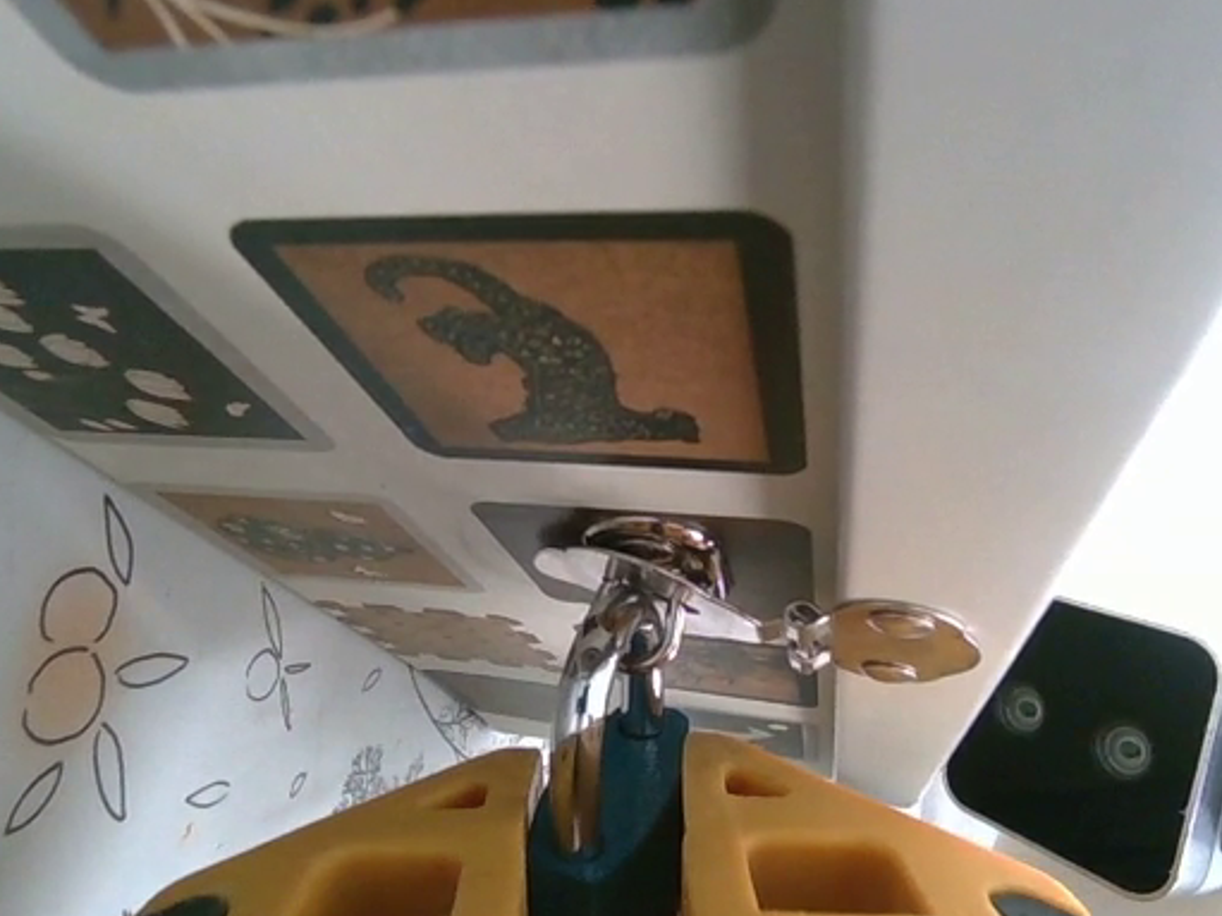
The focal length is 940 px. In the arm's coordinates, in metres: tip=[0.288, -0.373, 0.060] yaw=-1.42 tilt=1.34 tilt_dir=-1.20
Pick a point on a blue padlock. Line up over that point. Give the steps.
Blue padlock: pixel (606, 881)
Going straight down, the gripper lands at: (192, 736)
Gap right in the image ≈ -0.020 m, ignoring height (the point only appears right of the landing spot because of the viewpoint)
Gap up in the image ≈ 0.006 m, ignoring height (the point only appears below the landing spot because of the viewpoint)
Image right, in the arm's axes = (cos(yaw), sin(yaw)) = (cos(-1.42), sin(-1.42)) = (0.150, -0.989)
Image up, in the arm's axes = (-sin(yaw), cos(yaw)) = (0.989, 0.150)
Move = gap right × image right + gap up × image up = -0.020 × (0.150, -0.989) + 0.006 × (0.989, 0.150) = (0.003, 0.021) m
Goal = tip + move = (0.288, -0.373) + (0.003, 0.021) = (0.291, -0.352) m
Length of the move = √(0.003² + 0.021²) = 0.021 m
Lined up to begin with (within 0.02 m)? 0.021 ≥ 0.02, so no
